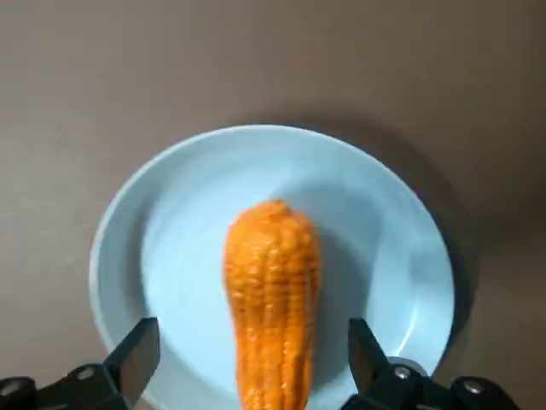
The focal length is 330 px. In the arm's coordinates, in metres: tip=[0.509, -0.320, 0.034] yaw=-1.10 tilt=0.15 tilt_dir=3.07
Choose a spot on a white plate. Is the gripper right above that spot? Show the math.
White plate: pixel (158, 247)
Where the gripper would land: (256, 322)
Error right in the image ≈ -0.058 m
Error up in the image ≈ 0.026 m
Image right, in the arm's axes = (cos(yaw), sin(yaw)) = (cos(-1.10), sin(-1.10)) = (0.454, -0.891)
Image up, in the arm's axes = (-sin(yaw), cos(yaw)) = (0.891, 0.454)
Move = error right × image right + error up × image up = -0.058 × (0.454, -0.891) + 0.026 × (0.891, 0.454) = (-0.003, 0.063) m
Goal = tip + move = (0.509, -0.320) + (-0.003, 0.063) = (0.506, -0.257) m
Distance to move = √((-0.003)² + 0.063²) = 0.063 m
Lined up (within 0.02 m)? 0.063 ≥ 0.02, so no
